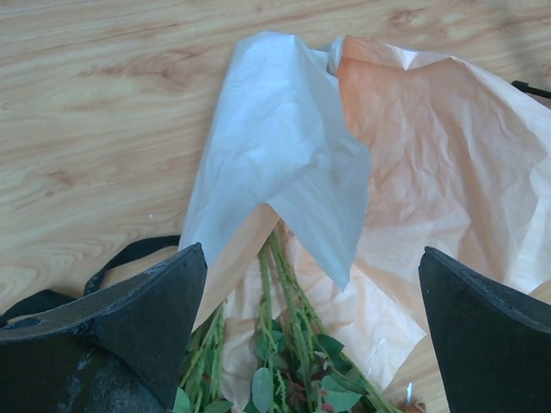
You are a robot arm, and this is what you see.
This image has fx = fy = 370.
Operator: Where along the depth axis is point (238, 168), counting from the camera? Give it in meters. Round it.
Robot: Looks like 0.37 m.
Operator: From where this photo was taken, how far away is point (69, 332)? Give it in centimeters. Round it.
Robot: 7 cm from the camera.
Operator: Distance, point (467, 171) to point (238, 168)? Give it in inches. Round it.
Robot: Roughly 8 in.
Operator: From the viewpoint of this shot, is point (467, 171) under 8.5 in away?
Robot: No
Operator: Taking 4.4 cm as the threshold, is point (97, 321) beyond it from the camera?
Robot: Yes
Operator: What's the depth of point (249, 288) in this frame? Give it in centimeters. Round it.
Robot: It's about 40 cm away.
